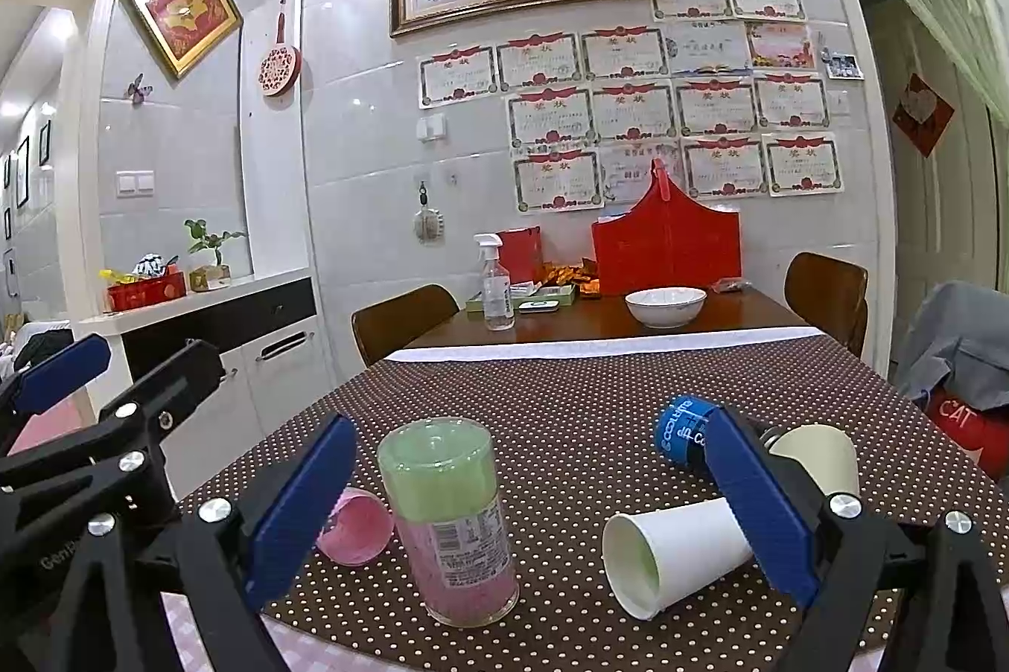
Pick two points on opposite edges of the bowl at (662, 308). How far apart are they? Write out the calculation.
Actual size ~ 14.8 cm
Edge pixels: (629, 310), (701, 306)
Size in pixels = sqrt((701 - 629)**2 + (310 - 306)**2) = 72 px
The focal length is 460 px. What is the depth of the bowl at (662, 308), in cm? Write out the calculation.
Distance from the camera = focal length * actual size / size in pixels = 460 * 14.8 / 72 = 94.6 cm
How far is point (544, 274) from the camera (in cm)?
145.8
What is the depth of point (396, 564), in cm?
31.1
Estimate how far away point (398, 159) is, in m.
1.562
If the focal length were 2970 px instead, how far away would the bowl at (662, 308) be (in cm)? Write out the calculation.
Distance from the camera = focal length * actual size / size in pixels = 2970 * 14.8 / 72 = 610.5 cm
